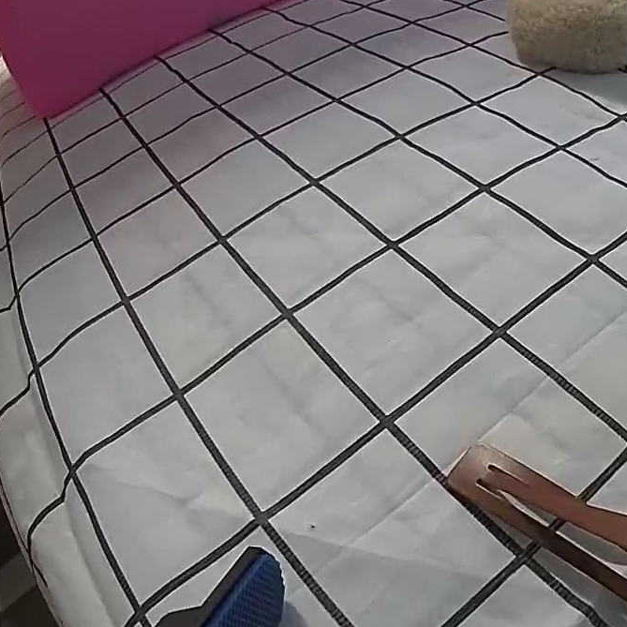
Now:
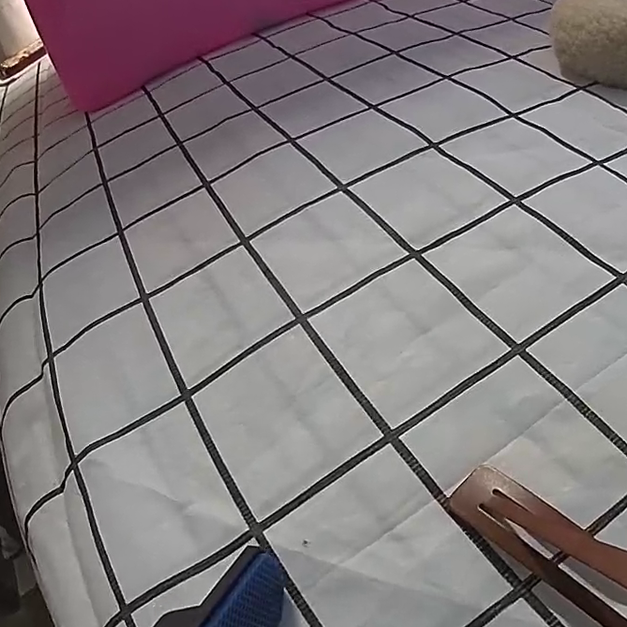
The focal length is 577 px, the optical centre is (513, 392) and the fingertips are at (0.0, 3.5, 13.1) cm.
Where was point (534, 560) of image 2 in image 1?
[533, 528]
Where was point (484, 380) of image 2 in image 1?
[470, 363]
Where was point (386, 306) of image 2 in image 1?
[368, 297]
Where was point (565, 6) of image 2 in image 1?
out of view
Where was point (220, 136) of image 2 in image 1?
[186, 135]
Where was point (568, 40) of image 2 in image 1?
[526, 28]
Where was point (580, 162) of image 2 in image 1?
[544, 148]
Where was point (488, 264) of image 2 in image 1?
[463, 251]
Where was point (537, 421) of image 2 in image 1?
[523, 399]
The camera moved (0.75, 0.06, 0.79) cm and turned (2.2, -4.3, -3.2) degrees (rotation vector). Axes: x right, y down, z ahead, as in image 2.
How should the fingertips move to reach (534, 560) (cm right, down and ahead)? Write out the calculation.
In image 1: (533, 528)
Lens distortion: small
Without the rotation = (533, 528) rotated by (-2.2, 4.3, 3.2) degrees = (569, 554)
Parallax in x = 569 − 534 = 35 px
Pixels from centre = 569 − 513 = 56 px
Depth = (focal length × move right − pixels from centre × move ahead) ÷ parallax = (577 × 0.75 − 56 × 0.79) ÷ 35 = (432.75 − 44.24) ÷ 35 = 388.51 ÷ 35 = 11.1 cm
Right of the camera = (x − centre x) × depth ÷ focal length = (534 − 513) × 11.1 ÷ 577 = 0.4 cm
Down from the camera = (y − centre y) × depth ÷ focal length = (560 − 392) × 11.1 ÷ 577 = 3.2 cm
Offset = (right, down, depth) − fingertips = (0.4, 3.2, 11.1) − (0.0, 3.5, 13.1) = (0.4, -0.3, -2.0) cm
Between the fingers? yes
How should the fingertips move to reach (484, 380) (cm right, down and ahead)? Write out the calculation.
In image 1: (470, 363)
Lens distortion: small
Without the rotation = (470, 363) rotated by (-2.2, 4.3, 3.2) degrees = (514, 384)
Parallax in x = 514 − 484 = 30 px
Pixels from centre = 514 − 513 = 1 px
Depth = (focal length × move right − pixels from centre × move ahead) ÷ parallax = (577 × 0.75 − 1 × 0.79) ÷ 30 = (432.75 − 0.79) ÷ 30 = 431.96 ÷ 30 = 14.4 cm
Right of the camera = (x − centre x) × depth ÷ focal length = (484 − 513) × 14.4 ÷ 577 = -0.7 cm
Down from the camera = (y − centre y) × depth ÷ focal length = (380 − 392) × 14.4 ÷ 577 = -0.3 cm
Offset = (right, down, depth) − fingertips = (-0.7, -0.3, 14.4) − (0.0, 3.5, 13.1) = (-0.7, -3.8, 1.3) cm
Between the fingers? no
